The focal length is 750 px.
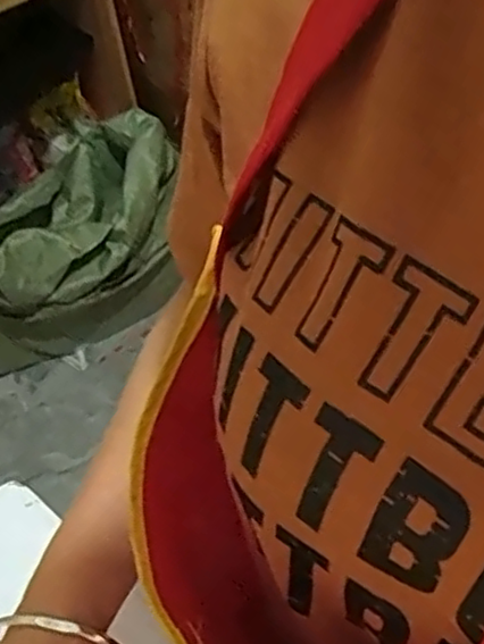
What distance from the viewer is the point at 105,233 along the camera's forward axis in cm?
174.4

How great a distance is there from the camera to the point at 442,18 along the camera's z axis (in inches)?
6.51

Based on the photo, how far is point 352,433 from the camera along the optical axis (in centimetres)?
17.4

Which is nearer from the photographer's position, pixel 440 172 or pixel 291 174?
pixel 440 172

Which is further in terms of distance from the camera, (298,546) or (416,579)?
(298,546)

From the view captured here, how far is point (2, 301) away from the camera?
1.687 meters

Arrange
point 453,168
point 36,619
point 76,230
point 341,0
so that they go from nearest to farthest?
point 453,168
point 341,0
point 36,619
point 76,230

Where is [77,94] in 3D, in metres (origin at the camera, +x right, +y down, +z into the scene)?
(-0.423, -0.580, 2.059)

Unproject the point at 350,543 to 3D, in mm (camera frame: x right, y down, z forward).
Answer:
(27, 55, 180)

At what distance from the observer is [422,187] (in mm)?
167

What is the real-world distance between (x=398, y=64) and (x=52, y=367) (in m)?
1.762

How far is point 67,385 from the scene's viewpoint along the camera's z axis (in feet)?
5.966

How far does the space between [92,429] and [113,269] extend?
370mm

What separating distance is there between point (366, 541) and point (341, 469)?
0.062 ft

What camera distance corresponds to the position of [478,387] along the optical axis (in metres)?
0.161

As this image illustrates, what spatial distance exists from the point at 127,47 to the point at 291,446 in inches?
75.68

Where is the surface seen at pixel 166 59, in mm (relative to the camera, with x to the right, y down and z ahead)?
(-184, -641, 1966)

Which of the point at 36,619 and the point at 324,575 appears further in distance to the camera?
the point at 36,619

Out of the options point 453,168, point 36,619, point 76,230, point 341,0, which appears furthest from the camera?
point 76,230

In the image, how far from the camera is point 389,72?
6.90 inches

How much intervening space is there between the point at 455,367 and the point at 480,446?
0.060ft

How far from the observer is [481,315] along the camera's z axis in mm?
162

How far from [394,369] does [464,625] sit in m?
0.061
